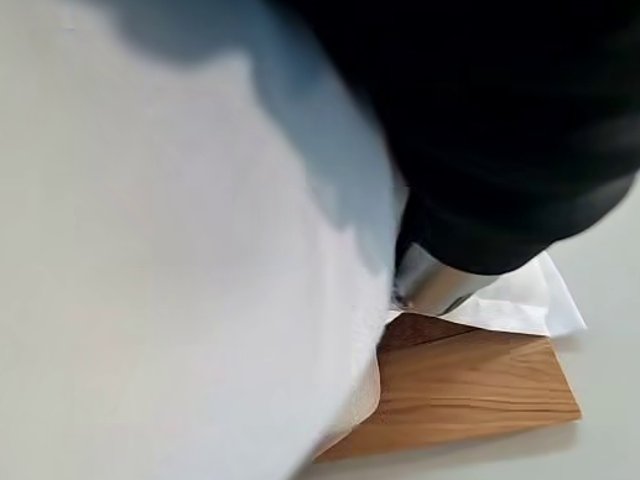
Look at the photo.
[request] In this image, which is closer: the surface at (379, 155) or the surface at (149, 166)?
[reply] surface at (149, 166)
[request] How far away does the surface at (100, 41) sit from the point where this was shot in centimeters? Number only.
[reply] 6.6
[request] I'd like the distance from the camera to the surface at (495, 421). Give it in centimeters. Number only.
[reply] 44.6
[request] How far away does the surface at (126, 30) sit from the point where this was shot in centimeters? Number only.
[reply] 6.9
